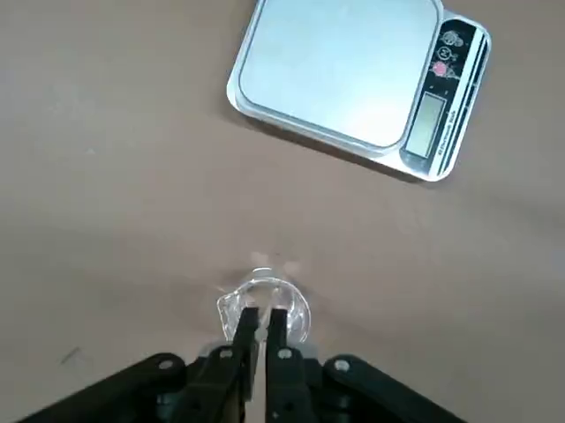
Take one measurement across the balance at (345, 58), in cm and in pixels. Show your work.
Actual size ≈ 19.9 cm
Endpoints: (249, 23), (472, 105)
Apparent size = √((472 - 249)² + (105 - 23)²) = 238 px
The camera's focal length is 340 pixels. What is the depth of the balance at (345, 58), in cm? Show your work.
Distance from the camera = focal length · actual size / apparent size = 340 · 19.9 / 238 = 28.4 cm
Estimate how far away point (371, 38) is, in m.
0.273
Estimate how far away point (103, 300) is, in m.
0.288
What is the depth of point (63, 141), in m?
0.288
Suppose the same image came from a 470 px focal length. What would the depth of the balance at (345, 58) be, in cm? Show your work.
Distance from the camera = focal length · actual size / apparent size = 470 · 19.9 / 238 = 39.3 cm
